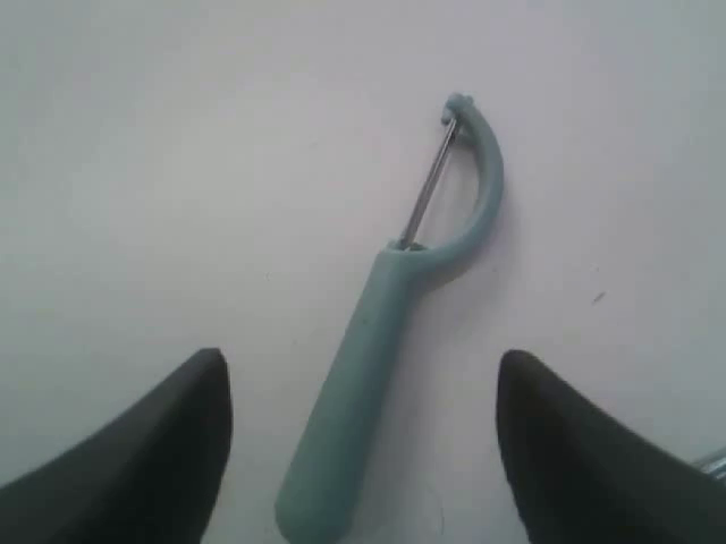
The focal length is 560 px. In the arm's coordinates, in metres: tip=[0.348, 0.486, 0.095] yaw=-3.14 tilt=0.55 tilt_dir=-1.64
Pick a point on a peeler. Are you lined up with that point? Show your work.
Peeler: pixel (338, 464)
Where the gripper would land: (346, 381)
Gap right in the picture ~ -0.002 m
Gap up in the picture ~ -0.026 m
Picture right, in the arm's axes = (cos(yaw), sin(yaw)) = (cos(-3.14), sin(-3.14)) = (-1.000, -0.002)
Picture up, in the arm's axes = (-sin(yaw), cos(yaw)) = (0.002, -1.000)
Move = gap right * picture right + gap up * picture up = -0.002 * (-1.000, -0.002) + (-0.026) * (0.002, -1.000) = (0.002, 0.026) m
New position = tip + move = (0.348, 0.486) + (0.002, 0.026) = (0.350, 0.512) m
Length of the move = sqrt(0.002**2 + 0.026**2) = 0.026 m
Lined up (within 0.02 m)? 0.026 >= 0.02, so no
